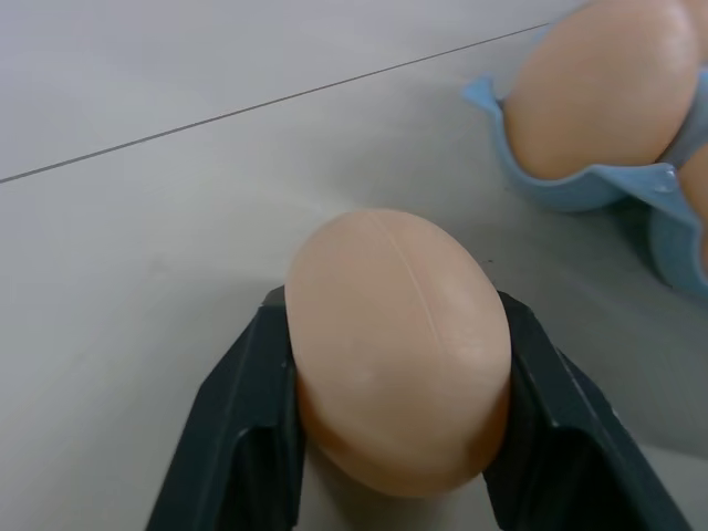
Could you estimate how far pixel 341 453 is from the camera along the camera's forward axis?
6.6cm

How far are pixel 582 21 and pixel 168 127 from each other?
12.0cm

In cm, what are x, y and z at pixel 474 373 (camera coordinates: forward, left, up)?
(6.2, -1.7, -1.5)

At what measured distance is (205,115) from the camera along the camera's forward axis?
0.15 metres

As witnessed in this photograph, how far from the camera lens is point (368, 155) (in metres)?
0.14

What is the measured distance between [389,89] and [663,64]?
0.09 meters

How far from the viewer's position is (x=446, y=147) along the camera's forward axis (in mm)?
140

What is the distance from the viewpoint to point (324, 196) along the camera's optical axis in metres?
0.12

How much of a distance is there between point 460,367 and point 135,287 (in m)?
0.08

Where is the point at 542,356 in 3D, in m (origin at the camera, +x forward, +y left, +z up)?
(0.067, -0.029, -0.014)

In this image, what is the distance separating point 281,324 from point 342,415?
0.061 feet

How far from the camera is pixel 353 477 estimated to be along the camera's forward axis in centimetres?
6.9

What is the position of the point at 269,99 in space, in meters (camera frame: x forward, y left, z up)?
(0.153, 0.029, 0.059)

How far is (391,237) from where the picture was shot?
0.07 metres

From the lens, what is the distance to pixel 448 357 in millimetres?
62

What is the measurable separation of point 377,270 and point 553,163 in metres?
0.06

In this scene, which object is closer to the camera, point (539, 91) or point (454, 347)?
point (454, 347)

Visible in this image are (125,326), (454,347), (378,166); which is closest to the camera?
(454,347)

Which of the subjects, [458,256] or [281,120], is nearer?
[458,256]

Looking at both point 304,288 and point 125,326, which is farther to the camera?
point 125,326

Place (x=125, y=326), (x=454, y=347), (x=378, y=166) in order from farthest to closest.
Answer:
1. (x=378, y=166)
2. (x=125, y=326)
3. (x=454, y=347)

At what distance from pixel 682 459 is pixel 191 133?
151 mm

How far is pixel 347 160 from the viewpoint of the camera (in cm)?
13.5
